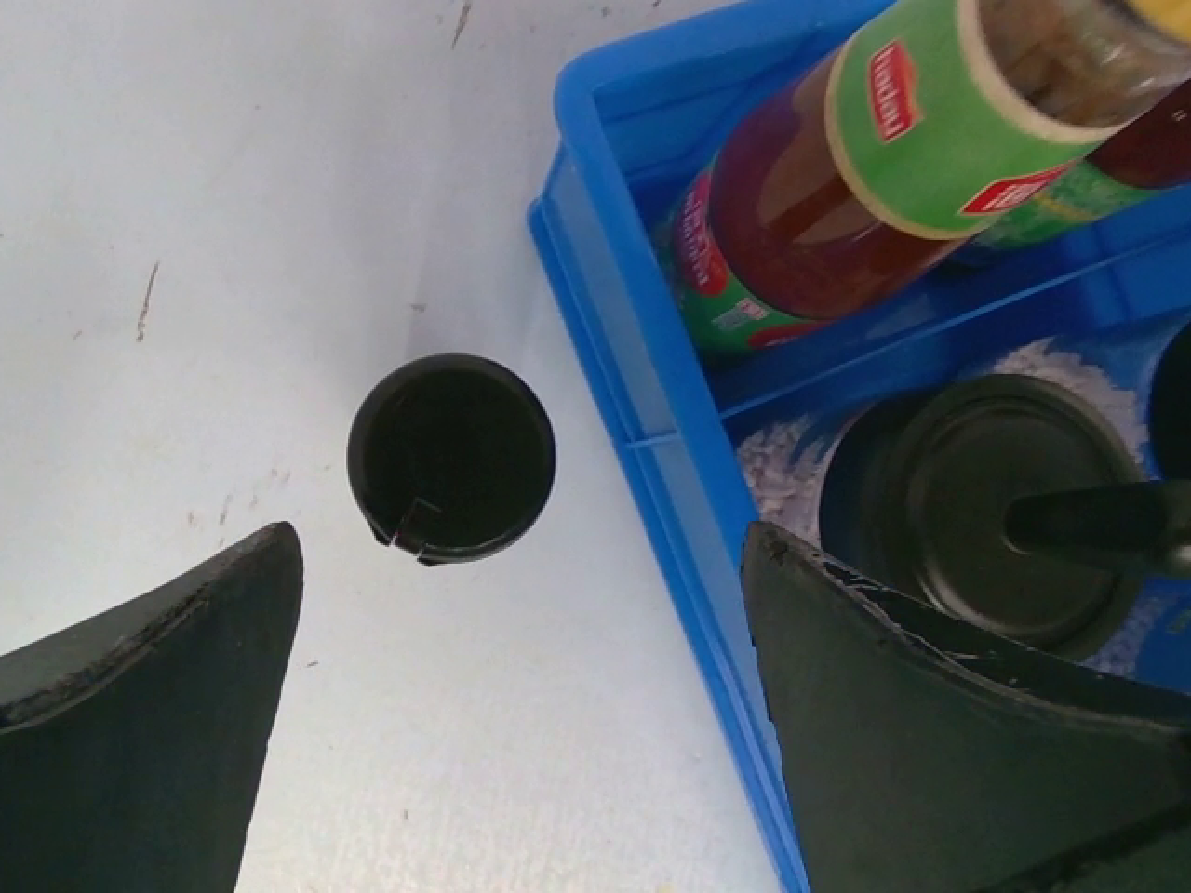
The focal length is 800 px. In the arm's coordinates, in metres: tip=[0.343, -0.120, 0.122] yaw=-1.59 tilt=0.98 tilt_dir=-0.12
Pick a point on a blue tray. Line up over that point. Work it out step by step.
Blue tray: at (665, 88)
Where the gripper would land: (515, 542)
Error right in the image ≈ 0.041 m
Error up in the image ≈ 0.111 m
Image right, in the arm's axes = (cos(yaw), sin(yaw)) = (cos(-1.59), sin(-1.59)) = (-0.019, -1.000)
Image up, in the arm's axes = (-sin(yaw), cos(yaw)) = (1.000, -0.019)
Move = error right × image right + error up × image up = 0.041 × (-0.019, -1.000) + 0.111 × (1.000, -0.019) = (0.110, -0.043) m
New position = tip + move = (0.343, -0.120) + (0.110, -0.043) = (0.453, -0.163) m
Length of the move = √(0.110² + (-0.043)²) = 0.118 m
Lined up to begin with (within 0.02 m)? 0.118 ≥ 0.02, so no
